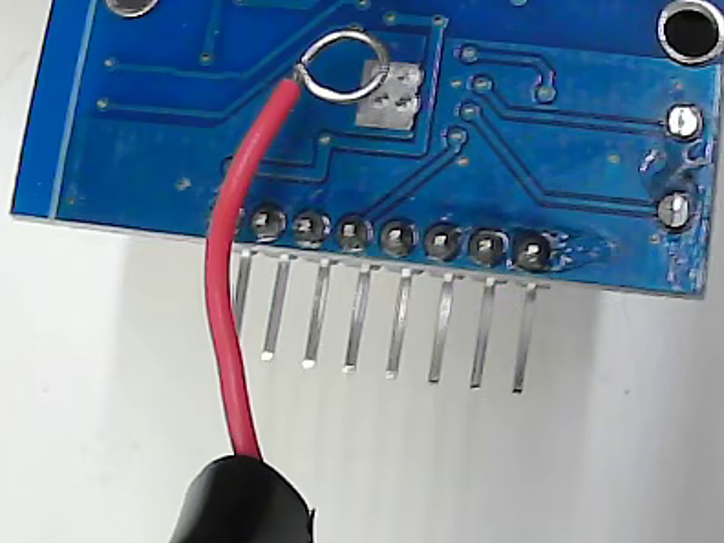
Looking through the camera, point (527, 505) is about 22 cm away.
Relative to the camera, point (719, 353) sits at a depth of 22 cm.
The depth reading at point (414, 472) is 22 cm.
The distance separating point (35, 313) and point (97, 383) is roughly 2 cm.
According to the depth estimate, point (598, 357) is 22 cm from the camera.
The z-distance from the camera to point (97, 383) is 24 cm.
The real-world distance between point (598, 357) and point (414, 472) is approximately 4 cm.
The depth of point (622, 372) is 22 cm.
